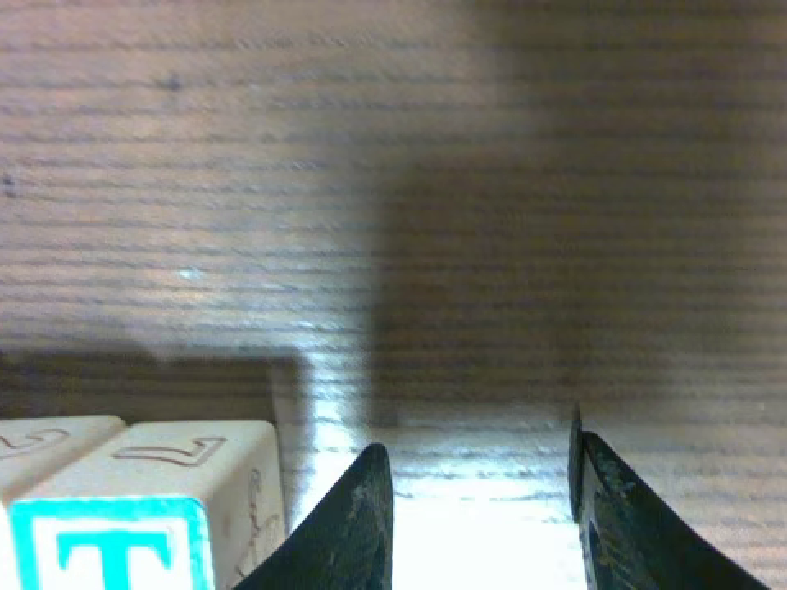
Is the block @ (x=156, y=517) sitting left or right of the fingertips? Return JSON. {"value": "left"}
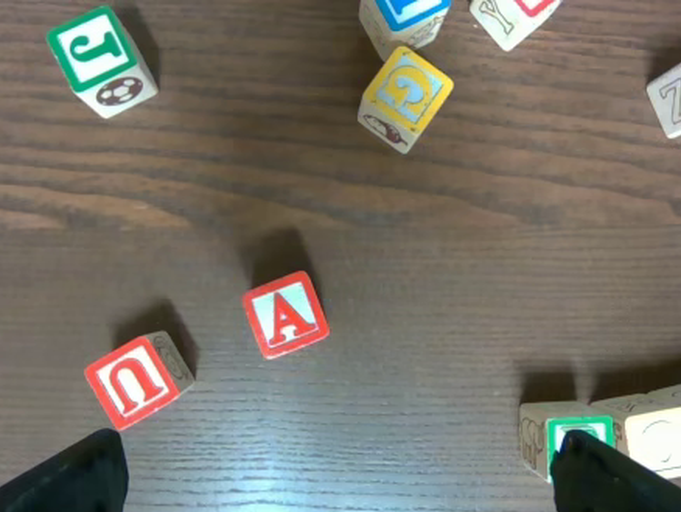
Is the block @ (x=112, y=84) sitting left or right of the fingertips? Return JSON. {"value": "left"}
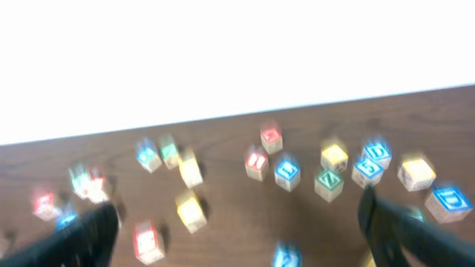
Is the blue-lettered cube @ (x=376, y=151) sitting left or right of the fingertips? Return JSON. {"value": "right"}
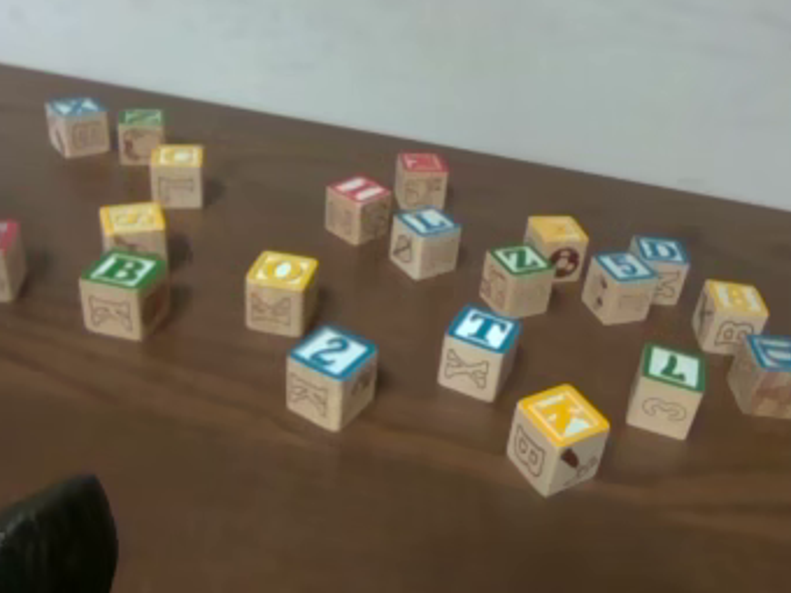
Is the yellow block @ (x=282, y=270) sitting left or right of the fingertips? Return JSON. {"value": "left"}
